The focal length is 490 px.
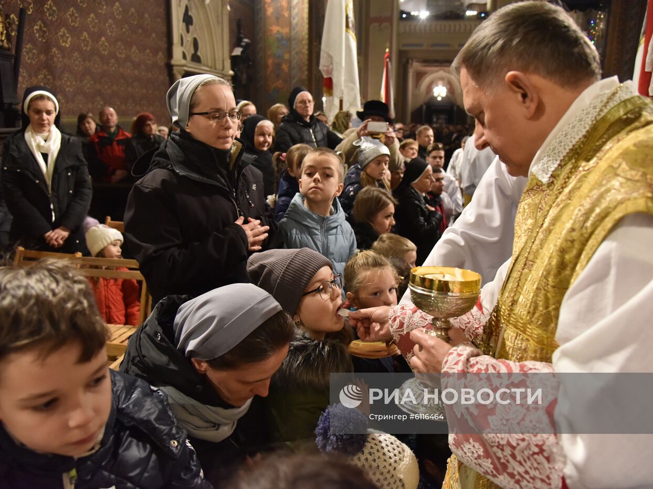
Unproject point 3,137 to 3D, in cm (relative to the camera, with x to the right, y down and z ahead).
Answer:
(-329, -110, 505)

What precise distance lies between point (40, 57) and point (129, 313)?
453cm

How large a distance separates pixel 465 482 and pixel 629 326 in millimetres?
697

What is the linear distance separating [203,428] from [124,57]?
790 centimetres

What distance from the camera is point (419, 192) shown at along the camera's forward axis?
174 inches

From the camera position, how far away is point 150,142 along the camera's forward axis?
19.9ft

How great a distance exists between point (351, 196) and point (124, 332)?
1915 mm

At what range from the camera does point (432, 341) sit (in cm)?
111

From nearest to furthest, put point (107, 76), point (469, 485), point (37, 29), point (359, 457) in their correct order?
point (469, 485) → point (359, 457) → point (37, 29) → point (107, 76)

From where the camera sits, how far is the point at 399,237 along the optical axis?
2.96 m

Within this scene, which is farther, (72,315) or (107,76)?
(107,76)

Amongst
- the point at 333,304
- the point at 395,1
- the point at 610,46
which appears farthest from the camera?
the point at 395,1

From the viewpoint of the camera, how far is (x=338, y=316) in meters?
1.90

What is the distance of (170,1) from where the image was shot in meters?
8.95

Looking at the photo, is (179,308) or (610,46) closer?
(179,308)

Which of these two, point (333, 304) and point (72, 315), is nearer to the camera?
point (72, 315)

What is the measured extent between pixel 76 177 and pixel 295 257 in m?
2.96

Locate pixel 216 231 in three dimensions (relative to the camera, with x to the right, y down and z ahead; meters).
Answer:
(-0.46, -0.05, 2.08)

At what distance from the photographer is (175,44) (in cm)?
914

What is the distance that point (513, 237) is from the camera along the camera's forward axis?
1899 mm

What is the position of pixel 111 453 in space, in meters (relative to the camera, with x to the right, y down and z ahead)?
(-0.49, 0.48, 1.13)

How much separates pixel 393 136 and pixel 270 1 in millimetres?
8502

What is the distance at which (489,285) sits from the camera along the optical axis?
54.4 inches
